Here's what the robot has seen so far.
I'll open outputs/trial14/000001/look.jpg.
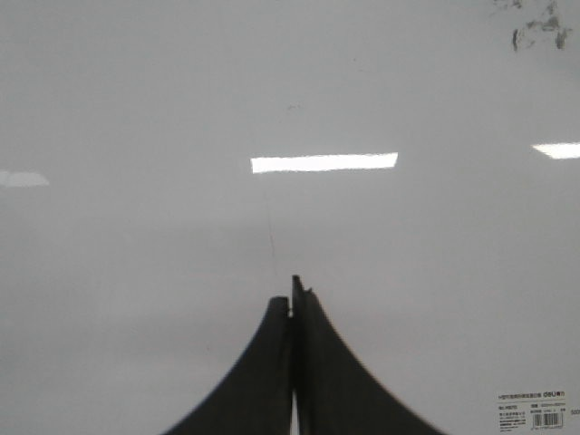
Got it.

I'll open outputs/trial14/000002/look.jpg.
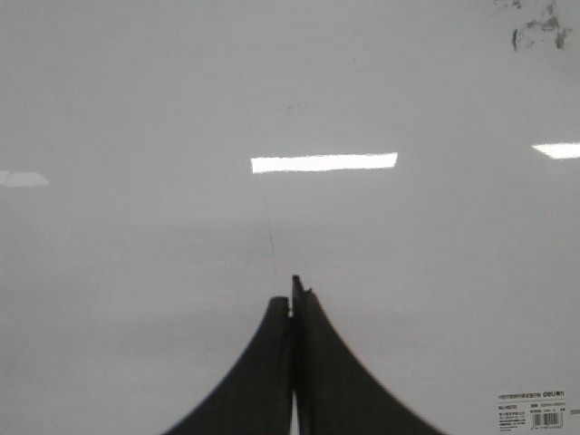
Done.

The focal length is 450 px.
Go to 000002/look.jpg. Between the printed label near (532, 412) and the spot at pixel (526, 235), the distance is 12 cm.
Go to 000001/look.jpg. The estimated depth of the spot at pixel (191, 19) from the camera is 32 cm.
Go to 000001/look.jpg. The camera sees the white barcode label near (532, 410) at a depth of 30 cm.
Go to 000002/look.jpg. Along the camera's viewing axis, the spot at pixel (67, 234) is 31 cm out.
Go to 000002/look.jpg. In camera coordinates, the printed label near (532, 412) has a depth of 29 cm.
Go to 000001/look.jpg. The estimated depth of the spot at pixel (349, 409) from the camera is 7 cm.
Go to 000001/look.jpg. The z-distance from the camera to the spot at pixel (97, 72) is 32 cm.
